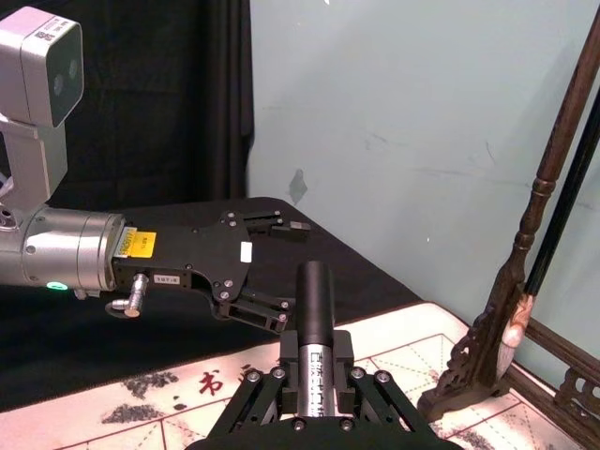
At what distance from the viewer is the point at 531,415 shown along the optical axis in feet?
1.032

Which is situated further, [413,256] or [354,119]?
[354,119]

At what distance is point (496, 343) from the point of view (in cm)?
28.8

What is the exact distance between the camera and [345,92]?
0.569m

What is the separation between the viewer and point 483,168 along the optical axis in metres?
0.395

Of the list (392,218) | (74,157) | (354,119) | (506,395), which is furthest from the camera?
(74,157)

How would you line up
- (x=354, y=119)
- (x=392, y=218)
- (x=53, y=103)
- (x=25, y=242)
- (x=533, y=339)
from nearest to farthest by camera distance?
(x=53, y=103), (x=25, y=242), (x=533, y=339), (x=392, y=218), (x=354, y=119)

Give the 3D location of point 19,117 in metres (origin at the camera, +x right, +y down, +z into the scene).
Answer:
(-0.130, -0.050, 0.171)

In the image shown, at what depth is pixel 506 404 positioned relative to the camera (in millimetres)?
325

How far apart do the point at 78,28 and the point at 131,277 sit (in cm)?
15.4

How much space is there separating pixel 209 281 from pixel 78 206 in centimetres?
62.8

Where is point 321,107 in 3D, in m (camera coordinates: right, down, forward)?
(0.040, -0.201, 0.628)

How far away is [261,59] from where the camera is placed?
0.784 metres

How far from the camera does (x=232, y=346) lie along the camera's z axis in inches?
14.48

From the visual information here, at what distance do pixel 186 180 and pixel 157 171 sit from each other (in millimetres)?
69

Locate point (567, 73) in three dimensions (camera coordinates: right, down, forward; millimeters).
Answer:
(235, -132, 318)

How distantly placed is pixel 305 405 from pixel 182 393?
0.684 ft

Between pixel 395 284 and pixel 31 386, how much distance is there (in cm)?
40.7

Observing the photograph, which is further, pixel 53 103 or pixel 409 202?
pixel 409 202

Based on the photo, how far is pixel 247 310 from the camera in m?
0.250

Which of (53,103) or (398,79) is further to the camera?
(398,79)

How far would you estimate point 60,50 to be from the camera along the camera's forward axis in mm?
164

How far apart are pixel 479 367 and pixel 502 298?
69 mm
